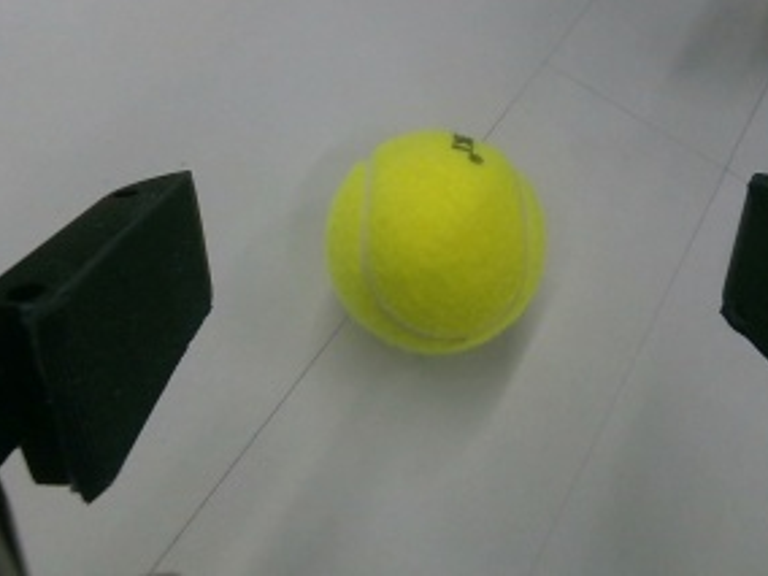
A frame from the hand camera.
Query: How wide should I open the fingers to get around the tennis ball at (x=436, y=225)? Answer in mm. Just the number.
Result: 62
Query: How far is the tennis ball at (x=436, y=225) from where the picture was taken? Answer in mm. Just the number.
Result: 150
